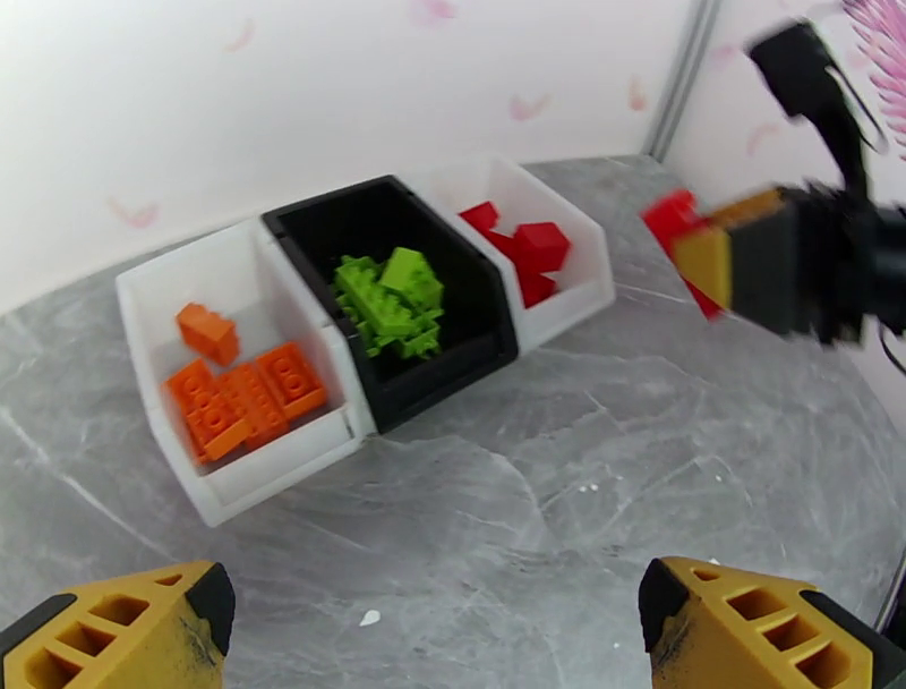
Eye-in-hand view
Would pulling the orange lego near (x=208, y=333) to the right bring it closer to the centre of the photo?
Yes.
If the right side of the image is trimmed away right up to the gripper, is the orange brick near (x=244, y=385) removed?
No.
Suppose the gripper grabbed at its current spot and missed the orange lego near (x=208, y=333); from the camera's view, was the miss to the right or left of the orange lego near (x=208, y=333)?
Right.
